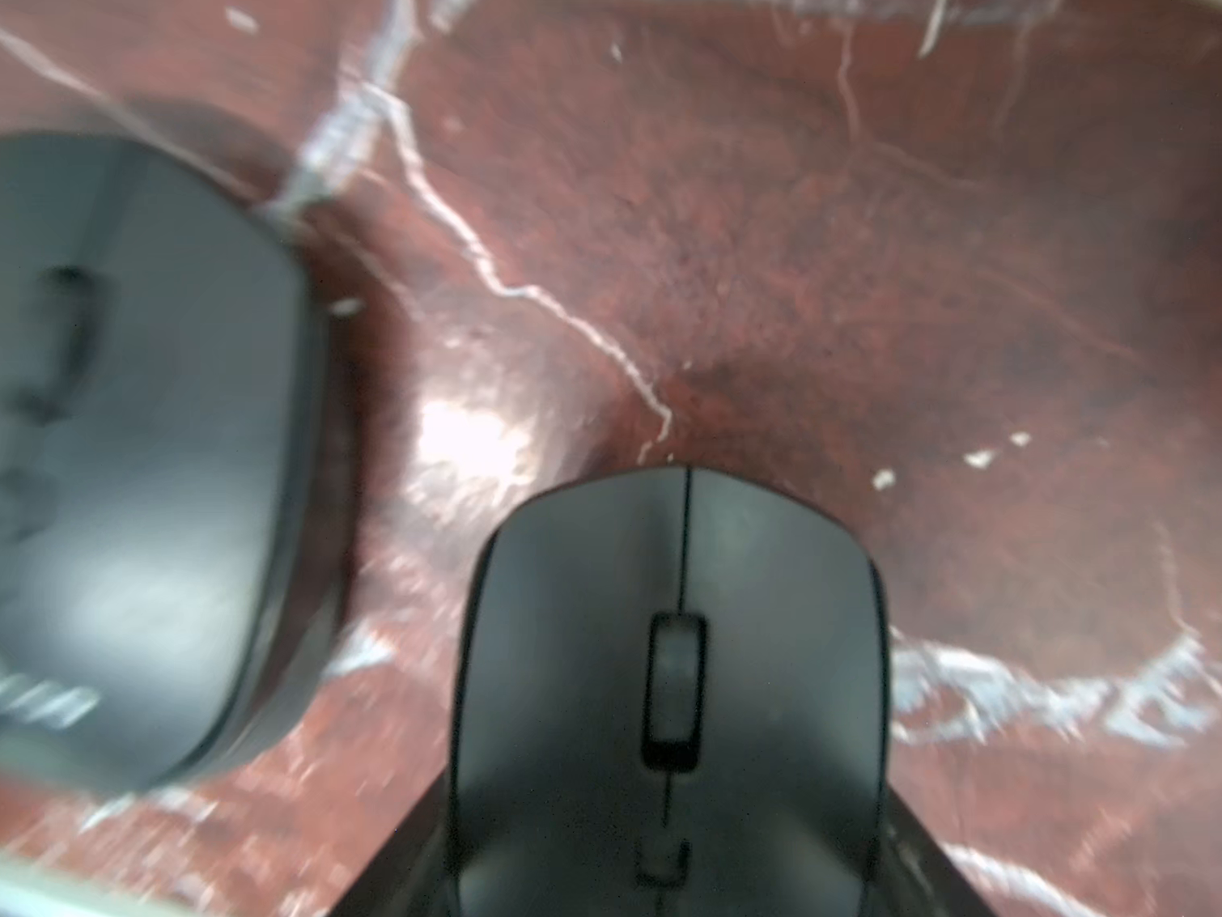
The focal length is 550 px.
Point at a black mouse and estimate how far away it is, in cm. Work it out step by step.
Location: (124, 429)
Edges: (121, 140), (121, 790)
Apparent span = 790 − 140 = 650 px
True span ≈ 8.4 cm
Distance from the camera = focal length × true span / apparent span = 550 × 8.4 / 650 = 7.1 cm
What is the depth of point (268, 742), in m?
0.10
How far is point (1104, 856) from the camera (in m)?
0.12
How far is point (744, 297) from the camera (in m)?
0.08
